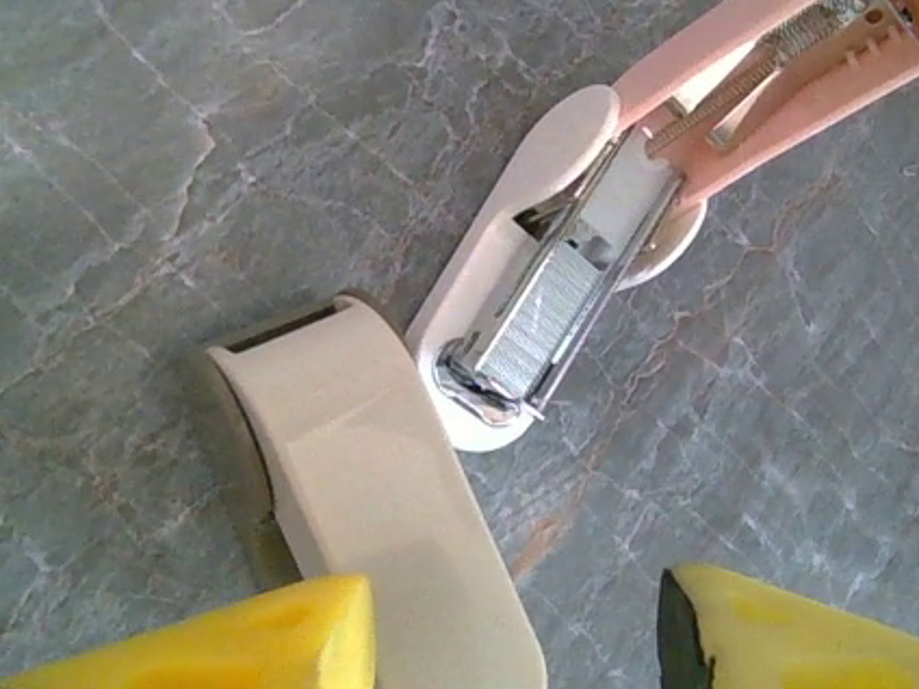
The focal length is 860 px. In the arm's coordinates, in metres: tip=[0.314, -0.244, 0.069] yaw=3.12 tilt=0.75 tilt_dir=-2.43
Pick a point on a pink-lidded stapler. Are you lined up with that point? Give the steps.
Pink-lidded stapler: pixel (599, 198)
Spot straight below the gripper: (432, 569)
Error right in the picture: about 0.040 m
Error up in the picture: about 0.052 m
Picture right, in the arm's axes = (cos(yaw), sin(yaw)) = (cos(3.12), sin(3.12)) = (-1.000, 0.022)
Picture up, in the arm's axes = (-sin(yaw), cos(yaw)) = (-0.022, -1.000)
Move = error right * picture right + error up * picture up = 0.040 * (-1.000, 0.022) + 0.052 * (-0.022, -1.000) = (-0.041, -0.051) m
Target = tip + move = (0.314, -0.244) + (-0.041, -0.051) = (0.273, -0.295) m
Distance to move = sqrt((-0.041)^2 + (-0.051)^2) = 0.065 m
Lined up (within 0.02 m)? 0.065 >= 0.02, so no
